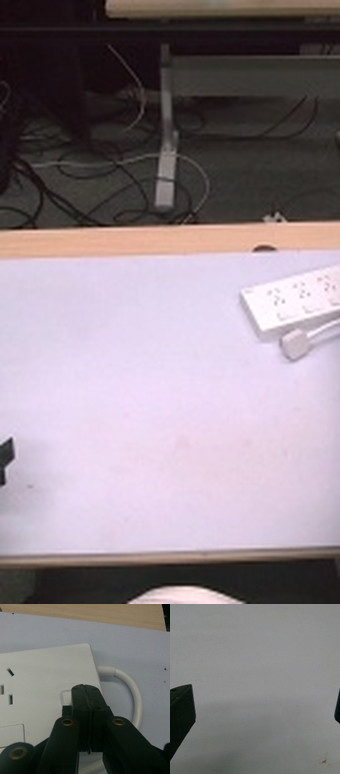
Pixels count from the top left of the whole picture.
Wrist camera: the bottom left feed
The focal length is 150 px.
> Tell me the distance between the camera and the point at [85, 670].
12.8 centimeters.
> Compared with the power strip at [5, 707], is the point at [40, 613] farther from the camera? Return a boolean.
True
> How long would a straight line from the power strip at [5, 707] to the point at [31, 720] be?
2.3 centimeters.
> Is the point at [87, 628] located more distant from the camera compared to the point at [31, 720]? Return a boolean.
True
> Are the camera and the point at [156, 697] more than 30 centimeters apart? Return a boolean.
False
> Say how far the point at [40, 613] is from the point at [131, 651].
13.5 centimeters.
